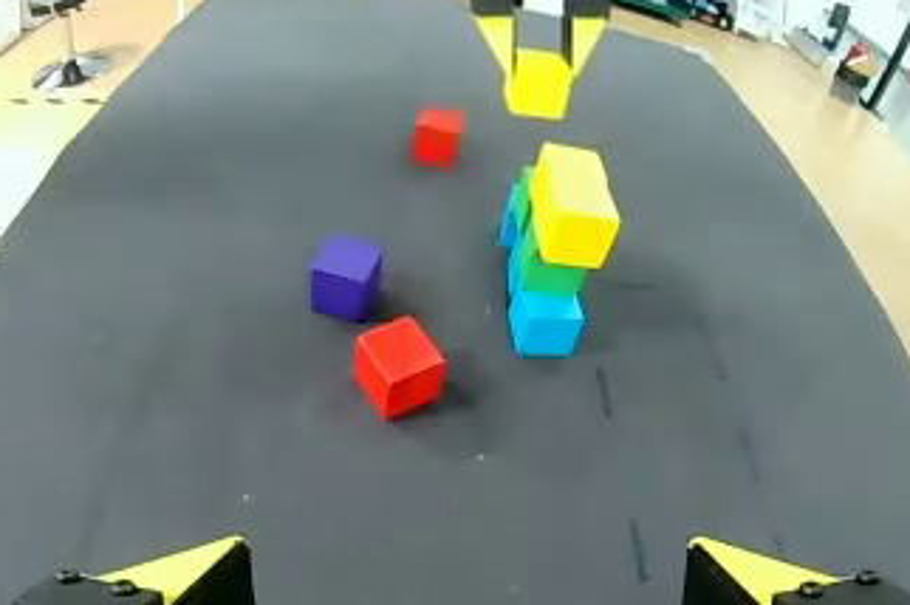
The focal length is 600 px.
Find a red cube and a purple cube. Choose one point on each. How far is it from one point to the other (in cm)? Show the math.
Red cube: pixel (399, 366), depth ≈ 26.1 cm
Purple cube: pixel (343, 275), depth ≈ 28.8 cm
Gap in the image plane ≈ 5.4 cm
Depth gap = 28.8 - 26.1 = 2.7 cm
Distance = √(gap in the image plane² + depth gap²) = √(5.4² + 2.7²) = 6.0 cm
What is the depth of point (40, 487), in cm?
20.7
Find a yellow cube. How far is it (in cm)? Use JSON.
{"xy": [569, 190], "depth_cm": 27.2}
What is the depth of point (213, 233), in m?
0.331
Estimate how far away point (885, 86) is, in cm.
354.0
